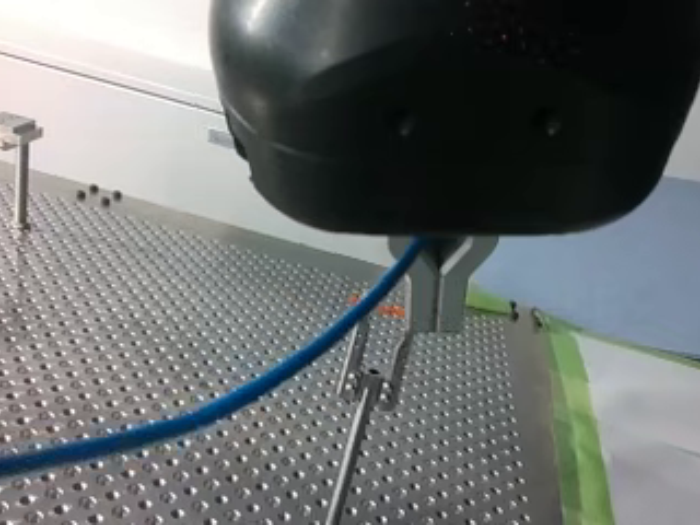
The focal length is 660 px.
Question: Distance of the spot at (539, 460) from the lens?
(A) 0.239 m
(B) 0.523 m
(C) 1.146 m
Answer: (B) 0.523 m

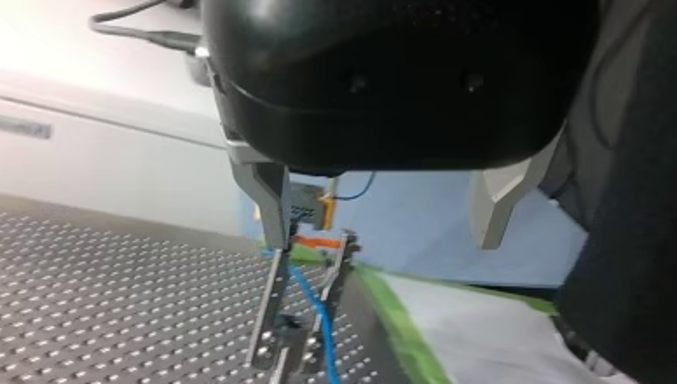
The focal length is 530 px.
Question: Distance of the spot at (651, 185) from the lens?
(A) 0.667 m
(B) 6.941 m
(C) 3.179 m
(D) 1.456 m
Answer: (A) 0.667 m

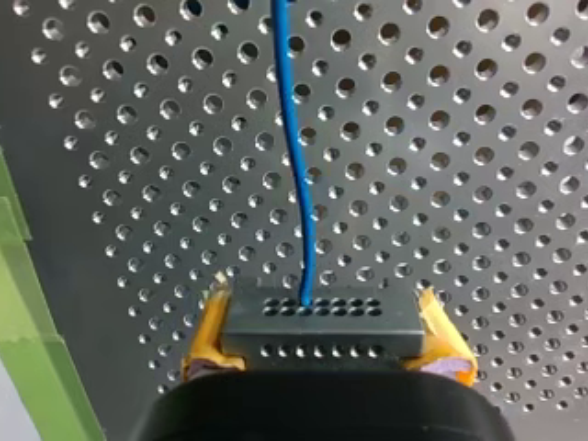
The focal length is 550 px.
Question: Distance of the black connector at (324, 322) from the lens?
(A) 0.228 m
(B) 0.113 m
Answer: (B) 0.113 m

